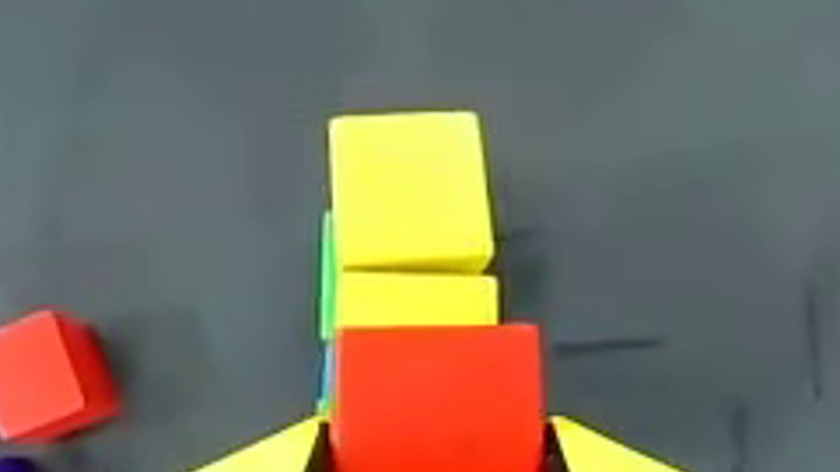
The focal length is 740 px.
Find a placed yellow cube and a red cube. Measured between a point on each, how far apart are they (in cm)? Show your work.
Placed yellow cube: pixel (365, 298), depth ≈ 13.4 cm
Red cube: pixel (435, 410), depth ≈ 10.2 cm
Difference across the image ≈ 1.7 cm
Depth difference = 13.4 − 10.2 = 3.2 cm
Distance = √(difference across the image² + depth difference²) = √(1.7² + 3.2²) = 3.6 cm
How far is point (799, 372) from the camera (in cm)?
22.6
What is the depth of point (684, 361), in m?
0.22
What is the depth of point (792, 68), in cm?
26.7
